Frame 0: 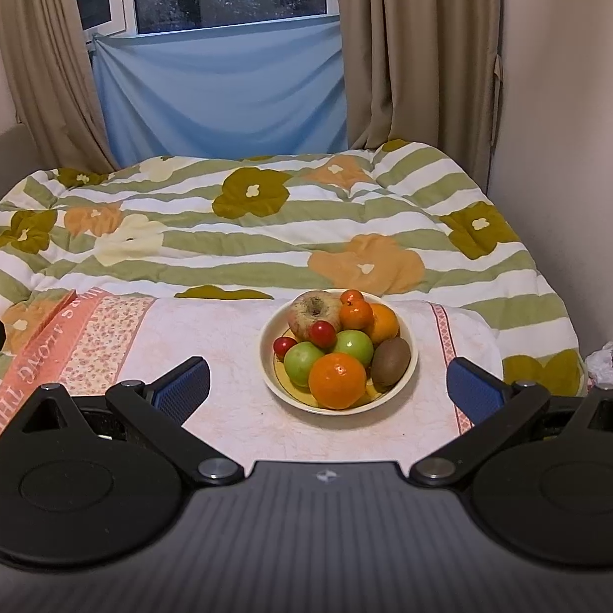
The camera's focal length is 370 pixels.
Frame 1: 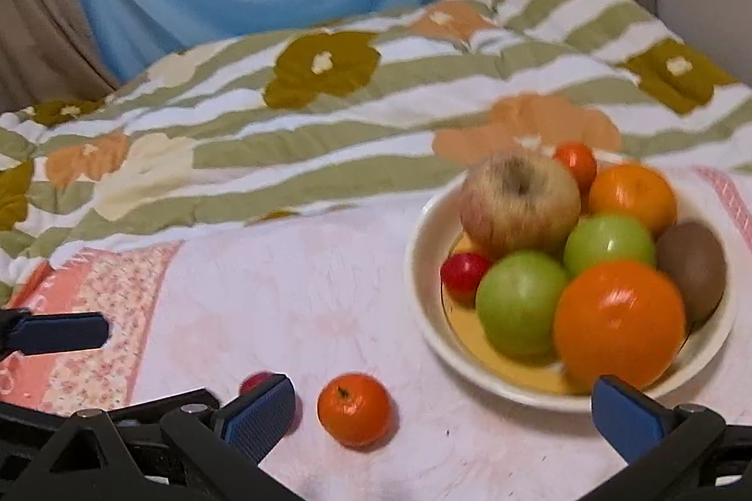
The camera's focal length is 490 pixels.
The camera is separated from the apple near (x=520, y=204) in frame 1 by twenty-six centimetres.
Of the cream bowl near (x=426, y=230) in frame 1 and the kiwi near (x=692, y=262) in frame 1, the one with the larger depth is the cream bowl.
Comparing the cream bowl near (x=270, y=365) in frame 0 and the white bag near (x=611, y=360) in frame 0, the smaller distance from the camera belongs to the cream bowl.
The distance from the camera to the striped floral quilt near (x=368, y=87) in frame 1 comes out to eighty-one centimetres.
